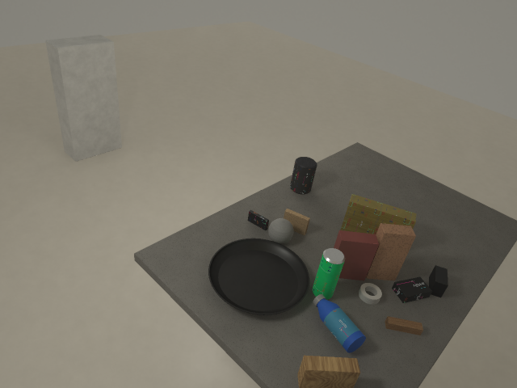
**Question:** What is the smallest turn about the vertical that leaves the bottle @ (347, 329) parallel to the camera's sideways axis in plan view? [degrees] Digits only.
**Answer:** 59

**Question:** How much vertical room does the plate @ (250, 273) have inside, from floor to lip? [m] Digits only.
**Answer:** 0.021

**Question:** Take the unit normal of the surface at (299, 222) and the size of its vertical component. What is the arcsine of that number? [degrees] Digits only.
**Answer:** 0

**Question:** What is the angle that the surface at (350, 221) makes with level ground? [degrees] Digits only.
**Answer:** 90

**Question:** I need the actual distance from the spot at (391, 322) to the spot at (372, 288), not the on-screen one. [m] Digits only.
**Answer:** 0.109

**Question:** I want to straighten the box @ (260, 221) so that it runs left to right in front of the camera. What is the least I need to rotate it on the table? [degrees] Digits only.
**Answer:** 36

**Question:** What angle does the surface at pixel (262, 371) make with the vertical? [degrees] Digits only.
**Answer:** 89

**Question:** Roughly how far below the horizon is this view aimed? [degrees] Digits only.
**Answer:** 35

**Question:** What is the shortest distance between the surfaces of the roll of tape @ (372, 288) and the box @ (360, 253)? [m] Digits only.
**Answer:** 0.023

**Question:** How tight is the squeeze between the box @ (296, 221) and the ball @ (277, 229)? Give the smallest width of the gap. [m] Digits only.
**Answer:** 0.028

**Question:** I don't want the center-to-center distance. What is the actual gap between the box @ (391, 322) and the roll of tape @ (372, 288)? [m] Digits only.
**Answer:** 0.052

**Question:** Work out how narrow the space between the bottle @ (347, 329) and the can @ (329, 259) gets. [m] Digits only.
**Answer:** 0.011

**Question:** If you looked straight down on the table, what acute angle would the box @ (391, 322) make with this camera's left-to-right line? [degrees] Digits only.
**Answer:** 8

